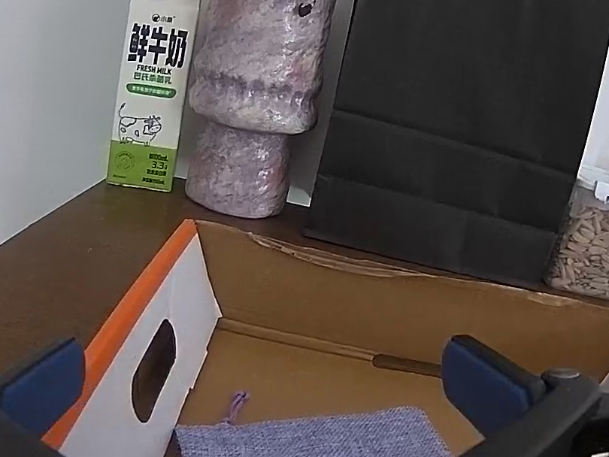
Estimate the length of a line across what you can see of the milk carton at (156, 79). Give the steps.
Actual span: about 6.9 cm
Opposite edges: (120, 74), (185, 84)
Span in pixels = sqrt((185 - 120)^2 + (84 - 74)^2) = 66 px
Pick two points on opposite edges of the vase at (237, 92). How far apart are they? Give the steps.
Actual span: about 12.7 cm
Opposite edges: (189, 84), (315, 106)
Span in pixels = sqrt((315 - 189)^2 + (106 - 84)^2) = 128 px
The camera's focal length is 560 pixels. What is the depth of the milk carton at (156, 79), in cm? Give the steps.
Distance from the camera = focal length * actual span / span in pixels = 560 * 6.9 / 66 = 58.5 cm
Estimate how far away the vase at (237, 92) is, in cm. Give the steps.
Distance from the camera = focal length * actual span / span in pixels = 560 * 12.7 / 128 = 55.6 cm
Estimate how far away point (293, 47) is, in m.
0.511
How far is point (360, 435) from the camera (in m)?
0.269
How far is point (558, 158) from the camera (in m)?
0.488
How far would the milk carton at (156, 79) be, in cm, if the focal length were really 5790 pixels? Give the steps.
Distance from the camera = focal length * actual span / span in pixels = 5790 * 6.9 / 66 = 605.3 cm
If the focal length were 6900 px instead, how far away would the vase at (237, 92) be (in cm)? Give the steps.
Distance from the camera = focal length * actual span / span in pixels = 6900 * 12.7 / 128 = 684.6 cm
